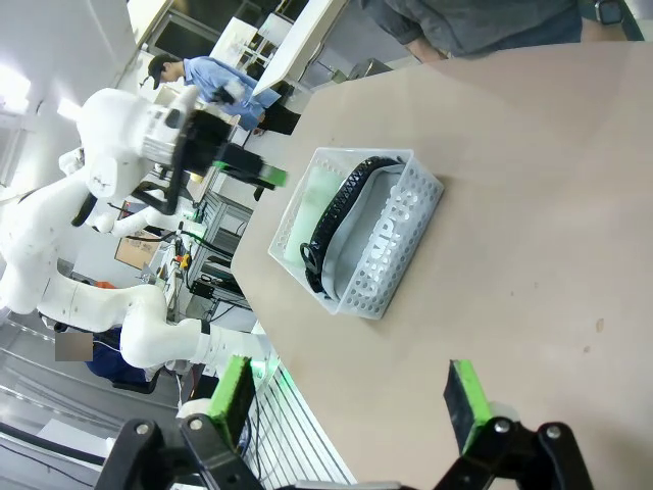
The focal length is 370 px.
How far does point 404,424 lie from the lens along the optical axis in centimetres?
36.7

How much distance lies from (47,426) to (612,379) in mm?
1405

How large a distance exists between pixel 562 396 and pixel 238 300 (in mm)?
2198

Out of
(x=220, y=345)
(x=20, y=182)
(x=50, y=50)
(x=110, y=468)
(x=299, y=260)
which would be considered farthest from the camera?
(x=20, y=182)

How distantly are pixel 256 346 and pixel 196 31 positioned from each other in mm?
5260

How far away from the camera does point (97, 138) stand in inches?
18.01

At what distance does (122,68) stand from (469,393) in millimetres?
5649

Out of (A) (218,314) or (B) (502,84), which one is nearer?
(B) (502,84)

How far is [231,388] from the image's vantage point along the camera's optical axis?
0.116m

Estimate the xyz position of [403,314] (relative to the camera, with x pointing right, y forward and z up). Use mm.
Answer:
(91, 434, -74)

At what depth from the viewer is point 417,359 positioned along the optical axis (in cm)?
38.8

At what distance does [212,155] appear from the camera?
502mm

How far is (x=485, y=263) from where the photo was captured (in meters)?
0.361

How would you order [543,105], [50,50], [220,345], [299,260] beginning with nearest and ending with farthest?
[543,105] < [299,260] < [220,345] < [50,50]

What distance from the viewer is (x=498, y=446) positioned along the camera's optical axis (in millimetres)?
86

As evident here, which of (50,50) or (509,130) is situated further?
(50,50)

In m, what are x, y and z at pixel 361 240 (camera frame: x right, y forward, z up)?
(0.042, 0.458, 0.016)

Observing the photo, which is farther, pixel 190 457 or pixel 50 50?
pixel 50 50

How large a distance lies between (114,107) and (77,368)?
11.953 feet

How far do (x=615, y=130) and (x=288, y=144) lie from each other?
903 millimetres

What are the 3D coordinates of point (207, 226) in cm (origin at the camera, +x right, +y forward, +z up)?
(-74.5, 221.5, 16.7)

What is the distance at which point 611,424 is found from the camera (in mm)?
197

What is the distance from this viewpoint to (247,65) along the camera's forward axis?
421.1 cm
